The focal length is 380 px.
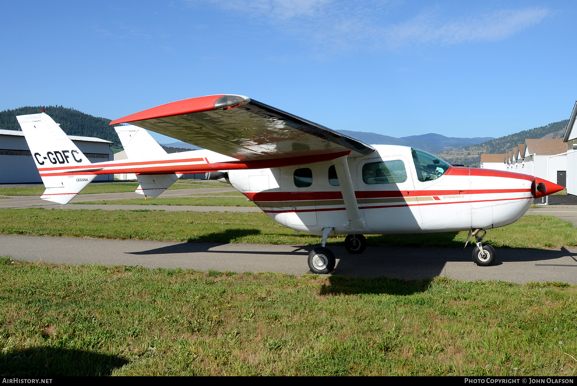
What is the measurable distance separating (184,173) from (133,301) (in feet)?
13.0

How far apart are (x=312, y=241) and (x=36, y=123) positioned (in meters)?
8.00

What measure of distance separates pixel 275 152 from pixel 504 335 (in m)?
4.69

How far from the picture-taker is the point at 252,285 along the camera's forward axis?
620 centimetres

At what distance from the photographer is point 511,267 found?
746cm

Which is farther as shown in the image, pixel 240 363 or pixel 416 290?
pixel 416 290

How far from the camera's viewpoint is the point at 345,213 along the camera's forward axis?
8008mm

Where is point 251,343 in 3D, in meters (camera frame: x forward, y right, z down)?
(4.03, -0.39, 1.59)

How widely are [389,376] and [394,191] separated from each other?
15.9ft

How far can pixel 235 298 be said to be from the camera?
18.2ft

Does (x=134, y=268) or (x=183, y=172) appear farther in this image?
(x=183, y=172)

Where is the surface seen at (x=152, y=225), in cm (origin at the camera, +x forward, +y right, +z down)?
(1346, -478, 115)

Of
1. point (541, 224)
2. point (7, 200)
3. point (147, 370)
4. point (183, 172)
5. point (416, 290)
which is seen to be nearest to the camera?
point (147, 370)

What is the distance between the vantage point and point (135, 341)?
4125 millimetres

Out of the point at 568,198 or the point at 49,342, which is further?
the point at 568,198

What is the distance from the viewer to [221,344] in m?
4.01

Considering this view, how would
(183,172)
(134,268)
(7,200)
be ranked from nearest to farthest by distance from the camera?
(134,268)
(183,172)
(7,200)

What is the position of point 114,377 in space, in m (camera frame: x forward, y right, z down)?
(3.39, -1.54, 1.63)

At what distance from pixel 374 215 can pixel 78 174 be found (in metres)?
7.58

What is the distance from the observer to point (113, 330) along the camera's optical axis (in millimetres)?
4348

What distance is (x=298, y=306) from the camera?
5137 millimetres

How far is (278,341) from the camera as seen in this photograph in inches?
160

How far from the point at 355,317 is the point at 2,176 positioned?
64.9m
